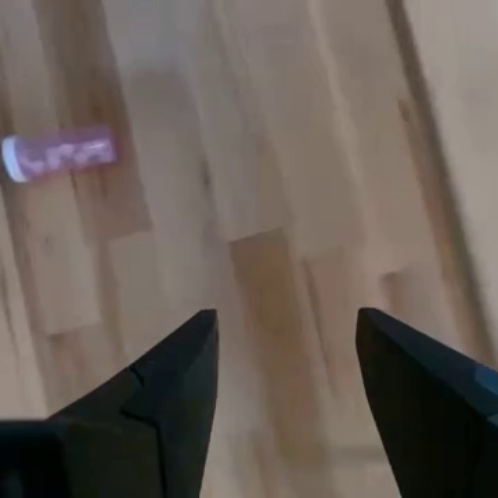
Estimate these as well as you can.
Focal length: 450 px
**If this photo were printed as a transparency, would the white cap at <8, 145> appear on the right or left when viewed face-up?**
Left

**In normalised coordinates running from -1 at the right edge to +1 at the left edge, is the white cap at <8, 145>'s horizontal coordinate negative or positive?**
Positive

